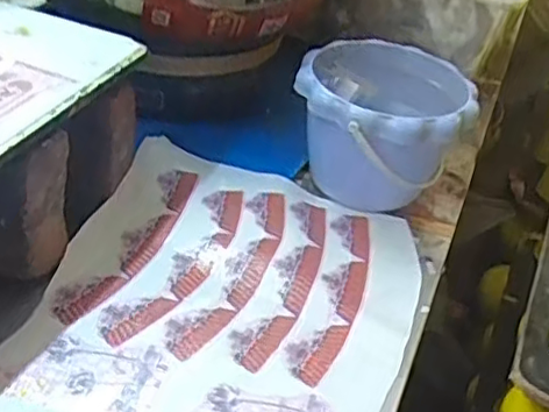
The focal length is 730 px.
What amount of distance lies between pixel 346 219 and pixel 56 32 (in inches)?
11.49

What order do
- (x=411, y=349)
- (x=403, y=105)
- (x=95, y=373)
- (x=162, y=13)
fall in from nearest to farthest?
(x=95, y=373) < (x=411, y=349) < (x=162, y=13) < (x=403, y=105)

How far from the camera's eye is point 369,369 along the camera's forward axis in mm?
514

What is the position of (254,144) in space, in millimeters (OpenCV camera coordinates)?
(-21, -63, 749)

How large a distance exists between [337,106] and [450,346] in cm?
68.8

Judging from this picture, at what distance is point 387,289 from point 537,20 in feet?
5.193

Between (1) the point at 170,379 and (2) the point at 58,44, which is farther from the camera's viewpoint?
(2) the point at 58,44

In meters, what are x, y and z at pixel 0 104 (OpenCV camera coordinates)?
(-0.183, -0.068, 0.483)

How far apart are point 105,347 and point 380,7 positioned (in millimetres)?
554

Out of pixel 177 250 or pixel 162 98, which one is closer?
pixel 177 250

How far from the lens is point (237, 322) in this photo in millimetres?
535

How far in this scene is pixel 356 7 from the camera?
89.6 cm

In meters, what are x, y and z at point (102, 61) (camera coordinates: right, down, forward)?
(-0.128, -0.108, 0.540)

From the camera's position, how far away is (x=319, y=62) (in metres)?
0.698

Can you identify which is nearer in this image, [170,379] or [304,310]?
[170,379]

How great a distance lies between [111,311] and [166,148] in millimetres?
201

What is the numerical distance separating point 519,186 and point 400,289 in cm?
85.1

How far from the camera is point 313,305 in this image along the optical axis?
56.0cm

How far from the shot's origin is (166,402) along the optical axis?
47.2cm

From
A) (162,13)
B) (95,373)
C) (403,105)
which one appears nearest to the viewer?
(95,373)

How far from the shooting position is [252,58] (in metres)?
0.716

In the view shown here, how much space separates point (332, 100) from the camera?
593mm

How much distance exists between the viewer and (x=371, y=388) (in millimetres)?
500
